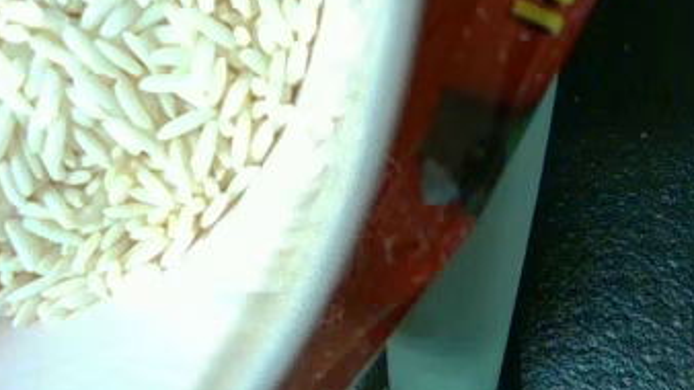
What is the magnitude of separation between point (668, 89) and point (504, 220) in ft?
0.092

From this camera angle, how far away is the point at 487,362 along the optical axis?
0.095 m

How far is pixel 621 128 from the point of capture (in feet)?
0.279

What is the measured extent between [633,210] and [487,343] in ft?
0.092

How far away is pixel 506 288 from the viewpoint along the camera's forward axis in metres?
0.093

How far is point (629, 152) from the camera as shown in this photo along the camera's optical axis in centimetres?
8.6

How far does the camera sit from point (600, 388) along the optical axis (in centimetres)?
9.6

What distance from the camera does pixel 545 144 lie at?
8.8 centimetres

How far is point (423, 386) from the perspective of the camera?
9.7cm

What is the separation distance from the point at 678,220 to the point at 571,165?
0.056ft

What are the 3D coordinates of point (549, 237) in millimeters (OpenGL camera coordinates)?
(28, -6, -91)

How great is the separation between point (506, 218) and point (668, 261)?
24mm

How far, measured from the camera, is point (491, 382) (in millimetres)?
96

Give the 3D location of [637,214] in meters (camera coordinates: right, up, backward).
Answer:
(0.040, -0.003, -0.088)

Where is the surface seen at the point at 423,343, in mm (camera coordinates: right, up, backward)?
(11, -21, -96)

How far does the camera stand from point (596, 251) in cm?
9.0
